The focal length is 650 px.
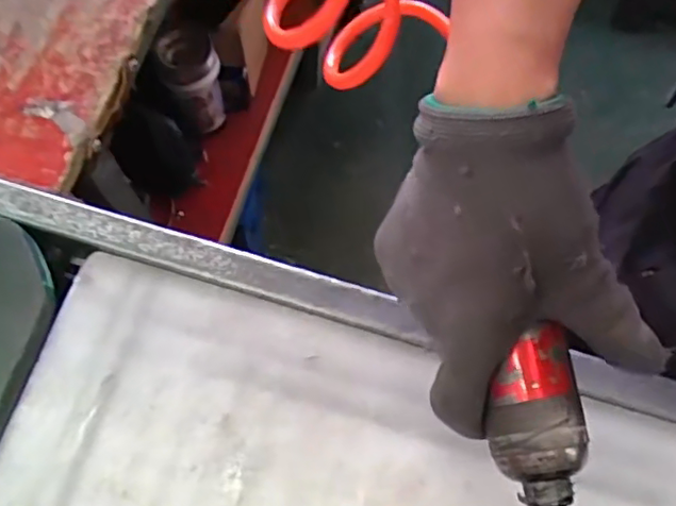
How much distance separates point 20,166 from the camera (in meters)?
0.411

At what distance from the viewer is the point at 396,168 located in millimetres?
1317

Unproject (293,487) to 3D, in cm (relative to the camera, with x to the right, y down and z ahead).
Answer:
(-2.4, 12.6, 35.2)

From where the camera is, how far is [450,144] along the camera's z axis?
9.91 inches

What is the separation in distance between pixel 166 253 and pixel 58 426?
0.112 metres

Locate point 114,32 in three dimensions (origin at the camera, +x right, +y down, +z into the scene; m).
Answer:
(-0.155, -0.153, 0.454)

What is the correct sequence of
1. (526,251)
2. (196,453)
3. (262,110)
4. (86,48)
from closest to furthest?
(526,251) → (196,453) → (86,48) → (262,110)

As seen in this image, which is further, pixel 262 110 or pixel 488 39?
pixel 262 110

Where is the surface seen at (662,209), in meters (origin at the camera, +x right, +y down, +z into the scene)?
(0.215, -0.029, 0.433)

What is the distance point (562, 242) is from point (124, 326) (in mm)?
251

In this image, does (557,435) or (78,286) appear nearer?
(557,435)

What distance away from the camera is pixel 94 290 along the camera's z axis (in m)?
0.386

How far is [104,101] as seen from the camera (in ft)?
1.436

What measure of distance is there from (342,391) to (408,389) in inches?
1.48

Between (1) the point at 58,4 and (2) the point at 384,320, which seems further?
(1) the point at 58,4

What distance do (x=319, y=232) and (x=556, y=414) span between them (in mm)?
1006

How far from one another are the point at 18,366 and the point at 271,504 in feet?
0.518

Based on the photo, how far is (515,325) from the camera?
259 millimetres

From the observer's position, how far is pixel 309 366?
0.375m

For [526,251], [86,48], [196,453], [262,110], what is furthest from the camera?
[262,110]

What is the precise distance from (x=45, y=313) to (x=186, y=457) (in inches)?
4.60

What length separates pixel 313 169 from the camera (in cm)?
124.2

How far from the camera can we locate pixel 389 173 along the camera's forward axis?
1.302 m
